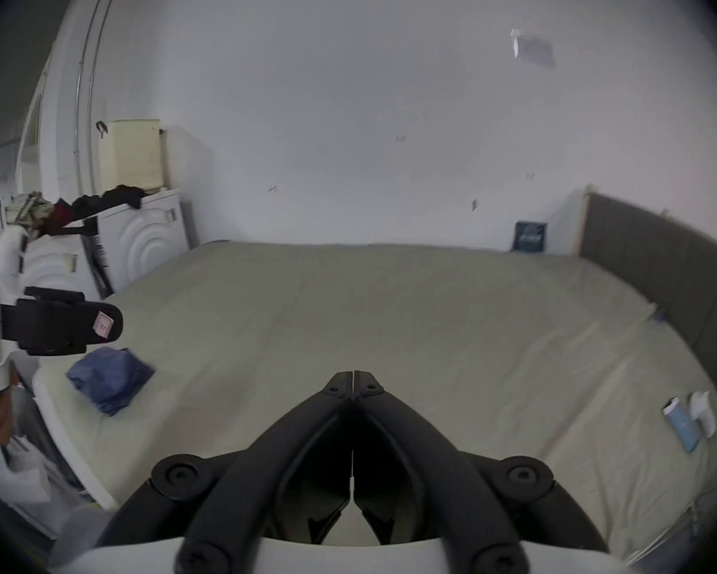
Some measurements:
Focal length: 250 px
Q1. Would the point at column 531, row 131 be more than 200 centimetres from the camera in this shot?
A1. No.

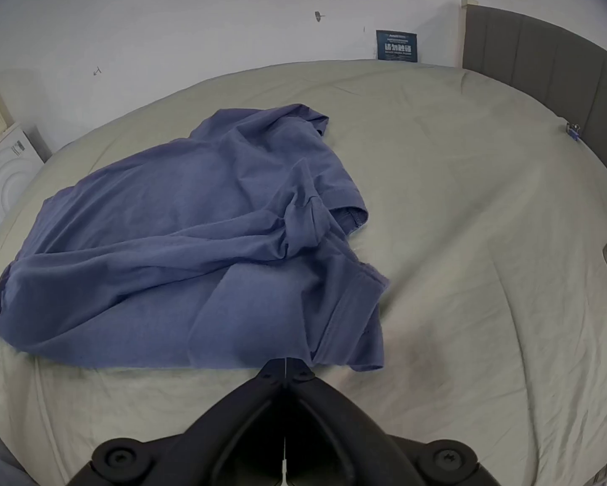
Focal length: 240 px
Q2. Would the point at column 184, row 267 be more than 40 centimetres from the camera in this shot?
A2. No.

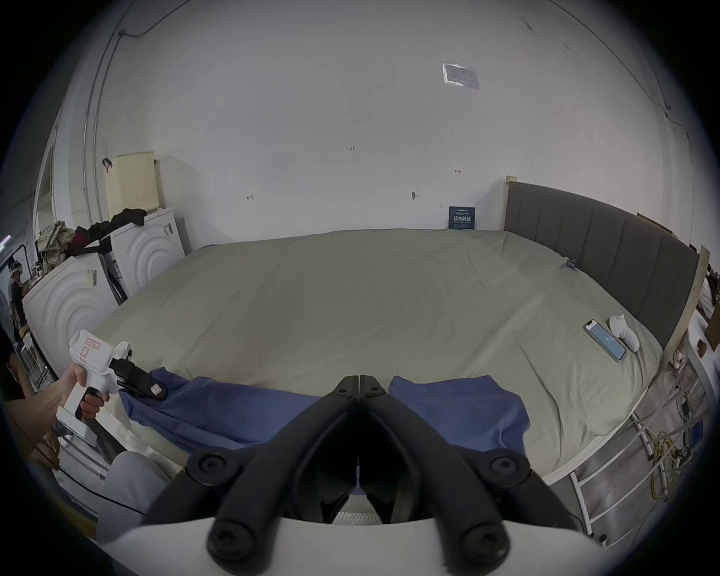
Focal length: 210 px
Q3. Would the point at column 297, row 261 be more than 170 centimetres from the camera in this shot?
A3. No.

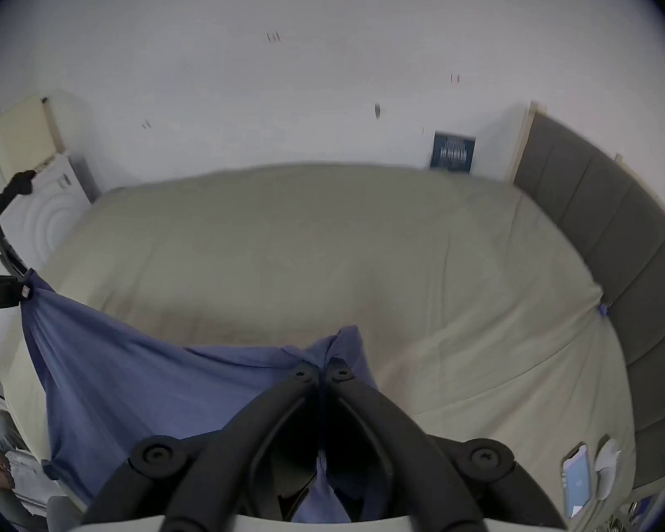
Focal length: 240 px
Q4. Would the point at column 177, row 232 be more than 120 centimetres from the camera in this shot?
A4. No.

